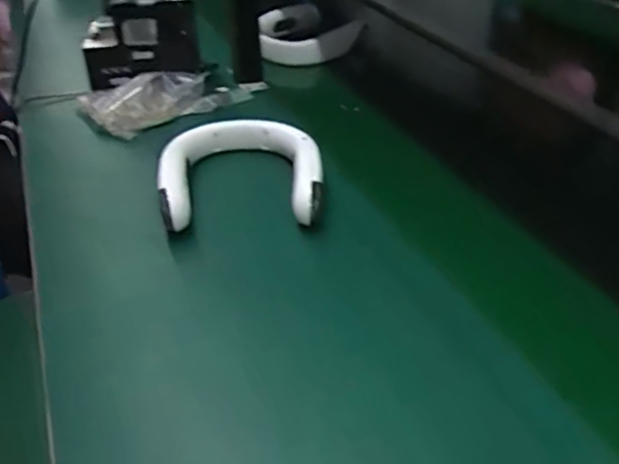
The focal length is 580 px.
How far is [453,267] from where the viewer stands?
95.1 cm

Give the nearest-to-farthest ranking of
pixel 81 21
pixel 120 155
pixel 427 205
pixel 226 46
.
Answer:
pixel 120 155 → pixel 427 205 → pixel 226 46 → pixel 81 21

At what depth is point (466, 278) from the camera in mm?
956

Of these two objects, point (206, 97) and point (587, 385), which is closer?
point (206, 97)

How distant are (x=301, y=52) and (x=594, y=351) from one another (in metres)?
0.723

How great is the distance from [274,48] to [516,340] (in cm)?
65.8

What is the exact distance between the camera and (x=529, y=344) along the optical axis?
100.0cm

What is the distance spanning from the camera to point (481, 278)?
3.127 ft

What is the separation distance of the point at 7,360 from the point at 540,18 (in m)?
1.595

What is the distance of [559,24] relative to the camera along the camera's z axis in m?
1.639

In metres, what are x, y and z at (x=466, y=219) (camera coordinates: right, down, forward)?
(0.250, -0.021, 0.938)

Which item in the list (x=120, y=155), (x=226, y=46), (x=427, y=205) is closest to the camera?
(x=120, y=155)

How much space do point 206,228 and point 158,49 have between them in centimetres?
31.3

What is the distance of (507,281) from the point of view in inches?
37.44

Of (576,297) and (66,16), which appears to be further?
(66,16)

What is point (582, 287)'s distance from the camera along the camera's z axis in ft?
3.130

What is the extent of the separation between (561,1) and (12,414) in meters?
1.645

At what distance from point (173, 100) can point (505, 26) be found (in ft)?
4.243

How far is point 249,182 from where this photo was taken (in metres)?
0.784

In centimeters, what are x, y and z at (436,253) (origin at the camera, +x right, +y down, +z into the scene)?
(20.7, 3.6, 95.7)

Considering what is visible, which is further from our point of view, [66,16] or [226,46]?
[66,16]

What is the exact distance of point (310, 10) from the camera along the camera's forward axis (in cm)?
117.7

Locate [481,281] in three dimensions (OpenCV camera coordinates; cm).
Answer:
(27.8, 8.1, 95.6)
